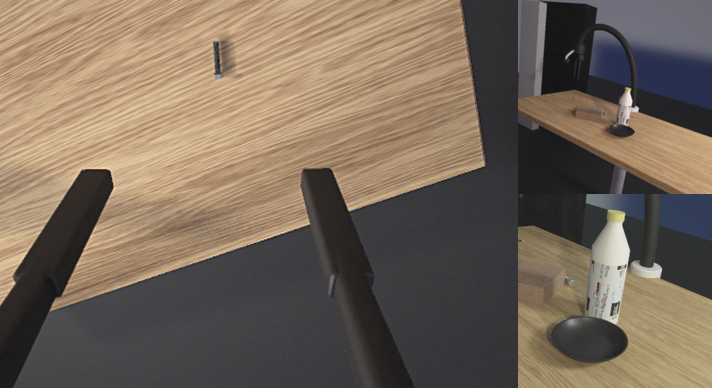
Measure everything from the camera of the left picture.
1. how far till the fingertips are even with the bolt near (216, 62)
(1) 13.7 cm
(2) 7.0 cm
1
